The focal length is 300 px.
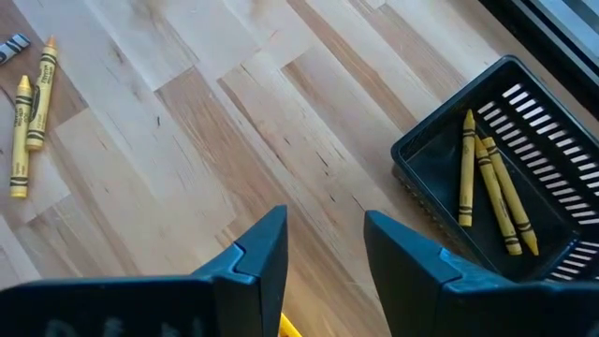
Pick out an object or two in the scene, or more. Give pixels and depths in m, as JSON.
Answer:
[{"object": "black tray", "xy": [487, 187], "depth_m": 0.230}]

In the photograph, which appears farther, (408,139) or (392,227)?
(408,139)

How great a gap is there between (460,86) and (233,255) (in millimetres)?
252

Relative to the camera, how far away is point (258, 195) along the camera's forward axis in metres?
0.225

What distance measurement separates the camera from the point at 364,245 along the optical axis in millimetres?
222

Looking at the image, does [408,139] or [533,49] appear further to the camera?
[533,49]

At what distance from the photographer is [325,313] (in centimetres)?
21.1

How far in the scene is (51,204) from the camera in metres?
0.213

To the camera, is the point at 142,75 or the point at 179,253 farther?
the point at 142,75

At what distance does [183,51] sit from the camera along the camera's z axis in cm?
24.4

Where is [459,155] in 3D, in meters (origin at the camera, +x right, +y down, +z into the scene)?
(0.120, -0.010, 0.237)

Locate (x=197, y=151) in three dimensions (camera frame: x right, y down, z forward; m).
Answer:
(-0.080, -0.013, 0.228)

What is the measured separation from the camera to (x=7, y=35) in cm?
23.6

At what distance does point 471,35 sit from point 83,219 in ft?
1.124

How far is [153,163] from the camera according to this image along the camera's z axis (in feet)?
0.735

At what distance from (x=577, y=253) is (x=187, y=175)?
0.289 meters

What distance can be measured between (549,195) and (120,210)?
0.320m

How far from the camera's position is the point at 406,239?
8.1 cm
